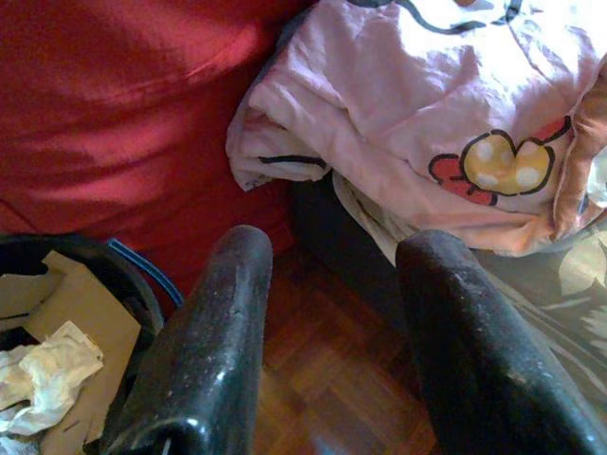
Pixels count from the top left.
> Now determine: point (424, 65) or point (62, 260), which is farther from the camera?
The farther one is point (62, 260).
> Now determine: point (136, 204) or point (599, 46), which is farther from the camera?
The farther one is point (136, 204).
> Now determine: point (487, 333) or point (87, 243), which is farther from the camera?
The farther one is point (87, 243).
> Compute the norm of the vector from point (62, 260) to point (136, 204). Give it in m.
Just about 0.095 meters.
> Guess how far point (91, 194) is from the lens. Give it in m.
It's 0.353 meters away.
